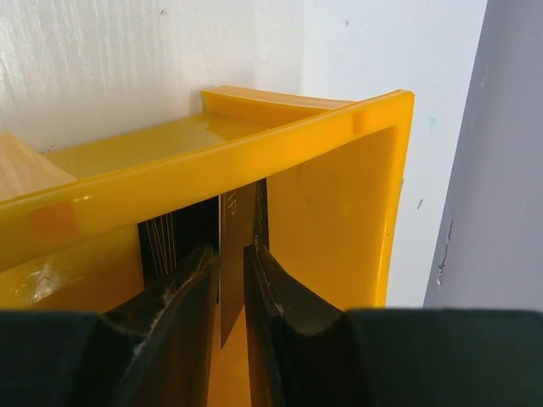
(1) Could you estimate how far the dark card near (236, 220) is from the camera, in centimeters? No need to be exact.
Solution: Around 16 centimeters.
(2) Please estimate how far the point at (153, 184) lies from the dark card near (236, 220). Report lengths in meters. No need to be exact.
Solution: Around 0.09 meters.
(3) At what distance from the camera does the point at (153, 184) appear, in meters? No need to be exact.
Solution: Around 0.07 meters.
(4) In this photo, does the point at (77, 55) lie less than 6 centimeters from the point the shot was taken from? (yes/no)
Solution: No.
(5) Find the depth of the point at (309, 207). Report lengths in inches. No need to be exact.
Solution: Around 7 inches.
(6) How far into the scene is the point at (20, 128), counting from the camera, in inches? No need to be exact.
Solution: Around 4 inches.
